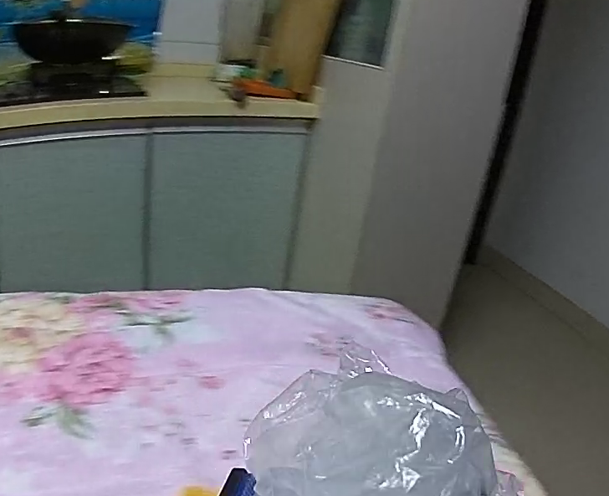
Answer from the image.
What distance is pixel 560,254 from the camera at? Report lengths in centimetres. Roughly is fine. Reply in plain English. Relative to the camera, pixel 560,254 sits at a depth of 219 centimetres.
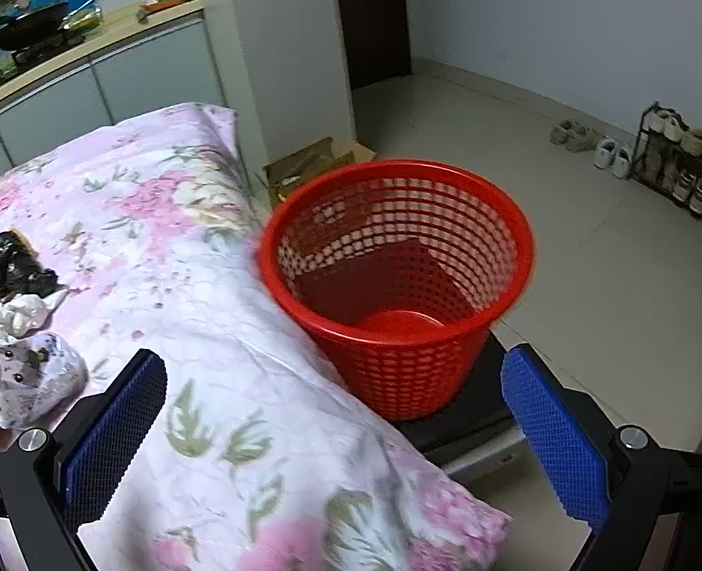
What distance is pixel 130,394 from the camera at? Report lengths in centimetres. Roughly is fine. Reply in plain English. Relative to the camera, pixel 130,394 sits at a depth of 9 centimetres.
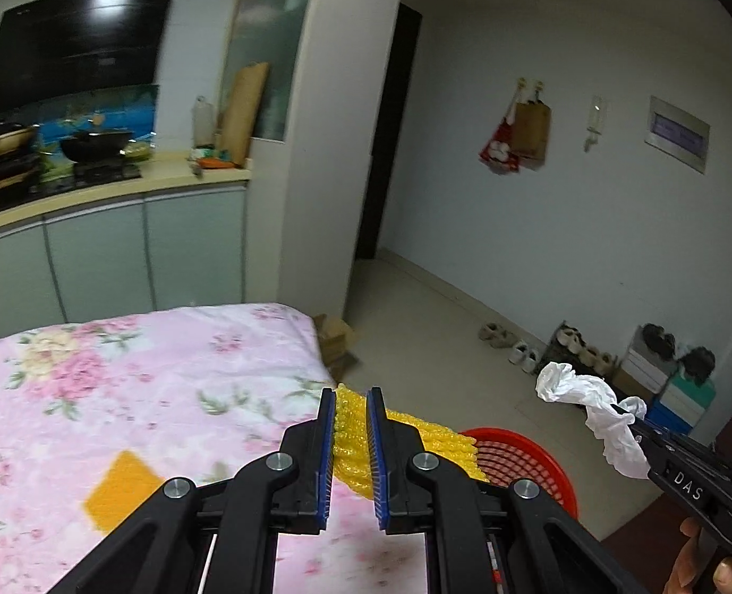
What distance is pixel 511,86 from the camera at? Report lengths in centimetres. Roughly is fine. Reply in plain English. Relative to the camera, pixel 511,86 sits at a depth of 153 centimetres.
